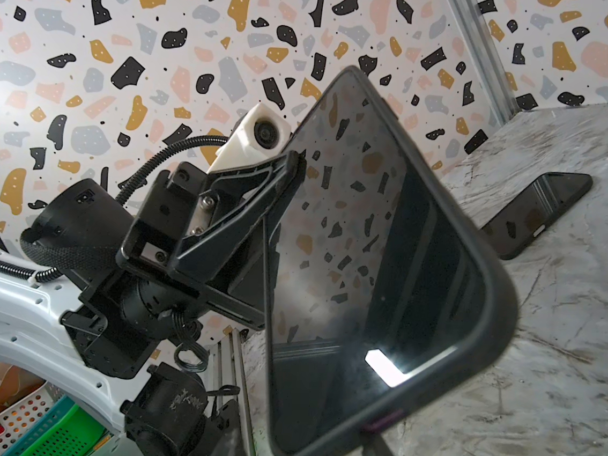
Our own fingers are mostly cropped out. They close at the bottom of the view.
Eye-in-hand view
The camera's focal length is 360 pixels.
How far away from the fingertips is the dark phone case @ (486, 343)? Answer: 5.7 cm
